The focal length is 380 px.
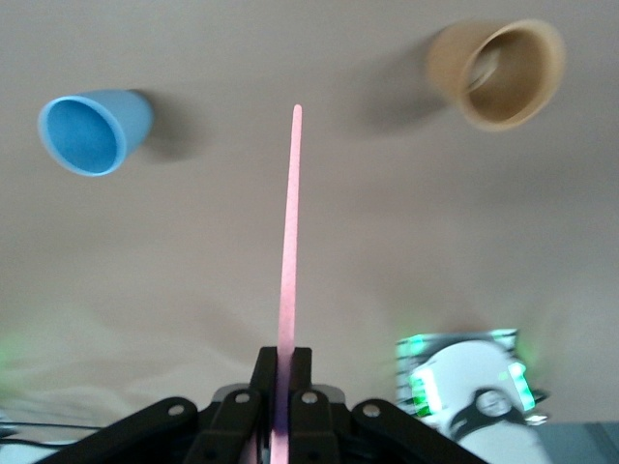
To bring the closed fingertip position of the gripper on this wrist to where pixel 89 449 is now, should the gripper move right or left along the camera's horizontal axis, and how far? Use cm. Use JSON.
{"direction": "left", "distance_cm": 4.6}

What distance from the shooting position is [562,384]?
2.257 feet

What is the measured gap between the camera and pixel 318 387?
12.9cm

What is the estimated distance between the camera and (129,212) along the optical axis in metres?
0.524

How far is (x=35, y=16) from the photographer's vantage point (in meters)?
0.402

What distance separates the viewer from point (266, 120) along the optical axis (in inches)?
17.81

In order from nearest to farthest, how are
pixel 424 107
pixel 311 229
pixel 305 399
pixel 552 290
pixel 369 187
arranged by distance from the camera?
pixel 305 399 < pixel 424 107 < pixel 369 187 < pixel 311 229 < pixel 552 290

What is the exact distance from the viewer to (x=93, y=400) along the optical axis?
0.758 meters

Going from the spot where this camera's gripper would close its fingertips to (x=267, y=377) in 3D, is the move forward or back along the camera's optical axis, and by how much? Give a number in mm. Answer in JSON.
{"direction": "back", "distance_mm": 31}

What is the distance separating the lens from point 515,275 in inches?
22.11

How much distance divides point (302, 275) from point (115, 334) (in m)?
0.360

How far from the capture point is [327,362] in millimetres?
676

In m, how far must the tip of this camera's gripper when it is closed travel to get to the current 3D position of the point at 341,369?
0.558

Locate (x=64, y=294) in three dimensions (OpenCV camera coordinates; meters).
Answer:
(-0.406, 0.100, 0.609)

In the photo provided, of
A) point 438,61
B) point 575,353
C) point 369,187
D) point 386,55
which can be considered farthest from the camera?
point 575,353

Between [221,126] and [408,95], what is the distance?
0.740ft

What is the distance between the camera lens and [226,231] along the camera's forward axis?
0.536m

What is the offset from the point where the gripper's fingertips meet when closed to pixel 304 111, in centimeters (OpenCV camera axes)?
(0.2, -20.5, 28.2)

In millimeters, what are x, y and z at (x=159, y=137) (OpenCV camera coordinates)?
(-192, -120, 468)

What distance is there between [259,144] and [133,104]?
147 mm

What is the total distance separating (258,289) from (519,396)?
0.444 meters

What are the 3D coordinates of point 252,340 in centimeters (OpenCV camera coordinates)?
(-10.3, 18.7, 65.1)

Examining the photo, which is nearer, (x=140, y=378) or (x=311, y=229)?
(x=311, y=229)

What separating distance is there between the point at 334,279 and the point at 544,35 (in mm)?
394

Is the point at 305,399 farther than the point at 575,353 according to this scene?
No

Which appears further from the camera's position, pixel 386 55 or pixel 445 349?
pixel 445 349

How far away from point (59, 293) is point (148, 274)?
16.5cm
